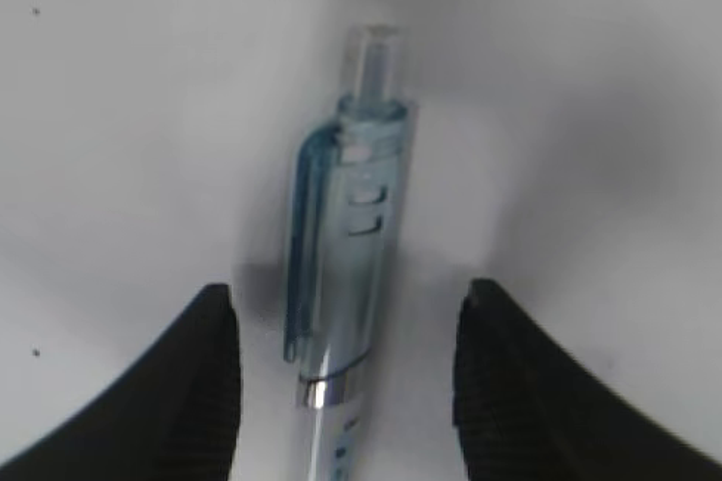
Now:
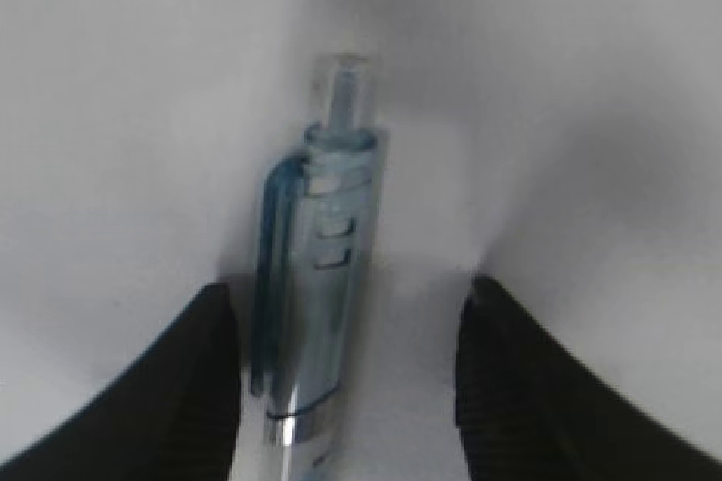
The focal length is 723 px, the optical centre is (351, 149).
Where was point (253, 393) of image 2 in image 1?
[287, 359]
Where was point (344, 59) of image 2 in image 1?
[376, 30]
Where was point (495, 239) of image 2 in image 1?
[522, 209]
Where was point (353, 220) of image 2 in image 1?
[384, 188]
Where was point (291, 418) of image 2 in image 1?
[323, 382]
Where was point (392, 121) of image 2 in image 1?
[418, 96]
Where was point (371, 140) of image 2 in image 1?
[401, 110]
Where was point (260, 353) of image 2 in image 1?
[294, 319]
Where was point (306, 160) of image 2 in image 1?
[339, 129]
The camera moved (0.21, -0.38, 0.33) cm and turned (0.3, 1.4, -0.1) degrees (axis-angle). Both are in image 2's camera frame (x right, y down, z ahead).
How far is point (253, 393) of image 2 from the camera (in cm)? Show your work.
Same point in image 1: (287, 359)
Lens distortion: small
Corrected for the turn = (287, 359) rotated by (-0.3, -1.4, 0.1) degrees = (269, 364)
Shift in y = 364 - 393 = -29 px
Pixels from centre = 364 - 149 = 215 px
Depth = (focal length · move down - pixels from centre · move ahead) / shift = (723 · (-0.38) - 215 · 0.33) / (-29) = (-274.74 - 70.95) / (-29) = -345.69 / (-29) = 11.9 cm
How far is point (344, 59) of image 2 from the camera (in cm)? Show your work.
Same point in image 1: (376, 30)
Lens distortion: small
Corrected for the turn = (376, 30) rotated by (-0.3, -1.4, 0.1) degrees = (359, 34)
Shift in y = 34 - 59 = -25 px
Pixels from centre = 34 - 149 = -115 px
Depth = (focal length · move down - pixels from centre · move ahead) / shift = (723 · (-0.38) - (-115) · 0.33) / (-25) = (-274.74 - (-37.95)) / (-25) = -236.79 / (-25) = 9.5 cm
